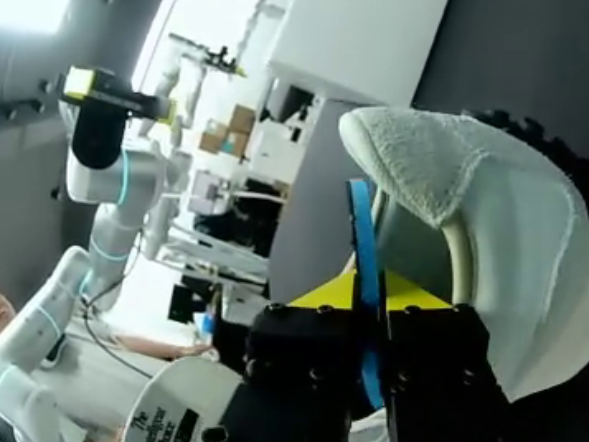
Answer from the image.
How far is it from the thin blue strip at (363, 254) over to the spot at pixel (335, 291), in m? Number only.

0.014

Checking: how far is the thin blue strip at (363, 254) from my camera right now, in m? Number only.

0.104

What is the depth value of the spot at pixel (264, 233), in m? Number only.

4.343

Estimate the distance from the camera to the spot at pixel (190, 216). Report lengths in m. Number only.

4.643

